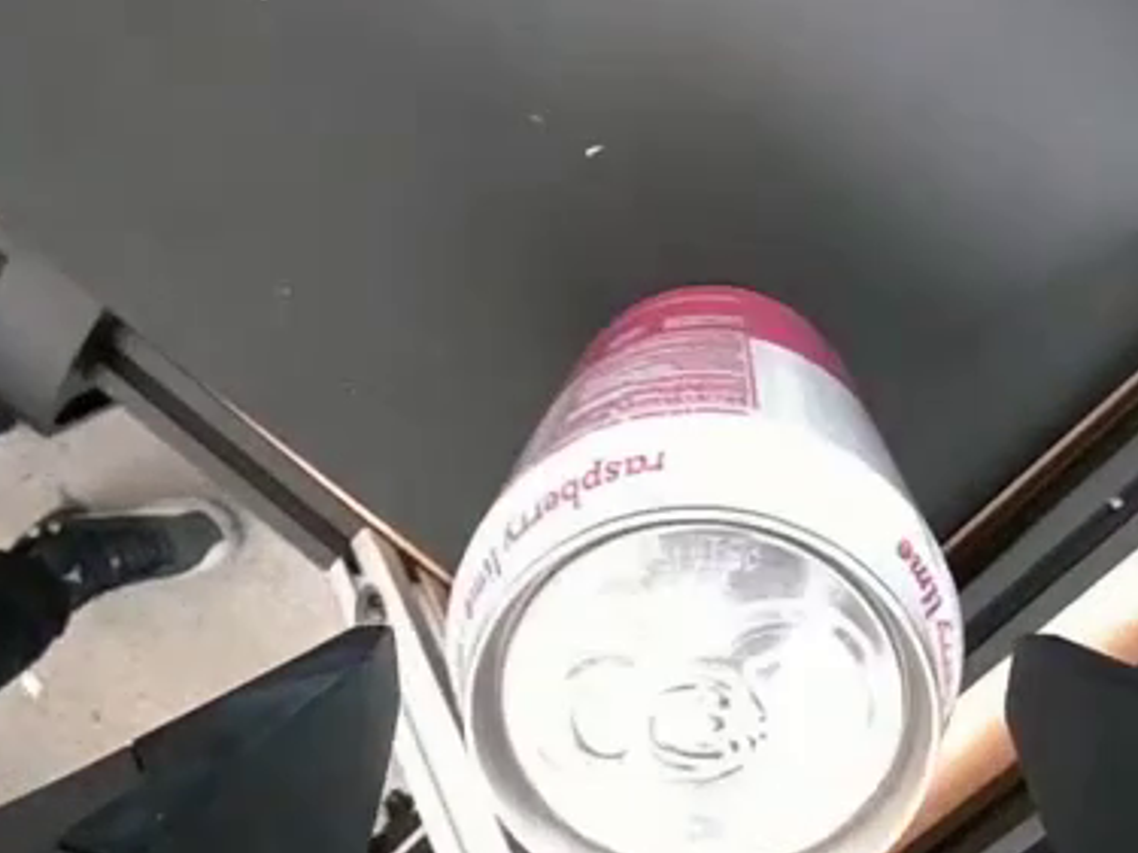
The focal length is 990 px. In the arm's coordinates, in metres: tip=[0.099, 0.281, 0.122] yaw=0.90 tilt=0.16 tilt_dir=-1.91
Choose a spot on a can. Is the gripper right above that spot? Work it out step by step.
Can: at (708, 608)
Spot straight below the gripper: (716, 596)
Gap right in the image ≈ -0.001 m
Gap up in the image ≈ -0.002 m
Image right, in the arm's axes = (cos(yaw), sin(yaw)) = (cos(0.90), sin(0.90)) = (0.622, 0.783)
Image up, in the arm's axes = (-sin(yaw), cos(yaw)) = (-0.783, 0.622)
Move = gap right × image right + gap up × image up = -0.001 × (0.622, 0.783) + (-0.002) × (-0.783, 0.622) = (0.001, -0.002) m
Goal = tip + move = (0.099, 0.281) + (0.001, -0.002) = (0.100, 0.279) m
Distance to move = √(0.001² + (-0.002)²) = 0.002 m
Lined up (within 0.02 m)? 0.002 < 0.02, so yes
